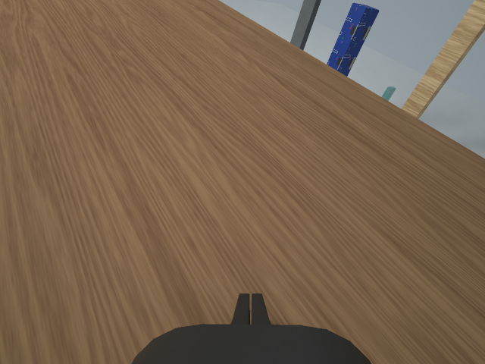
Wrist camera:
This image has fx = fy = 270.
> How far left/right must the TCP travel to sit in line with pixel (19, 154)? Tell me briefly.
173 mm left or so.
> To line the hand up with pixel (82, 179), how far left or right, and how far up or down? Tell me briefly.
123 mm left and 66 mm up, roughly.
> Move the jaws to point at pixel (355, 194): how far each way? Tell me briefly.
I'd say 101 mm right and 47 mm up.
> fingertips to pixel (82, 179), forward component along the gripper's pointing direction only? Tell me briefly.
Roughly 52 mm.
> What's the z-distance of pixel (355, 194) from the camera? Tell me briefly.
262 mm, roughly.
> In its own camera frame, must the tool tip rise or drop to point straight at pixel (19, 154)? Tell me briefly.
In the picture, up.
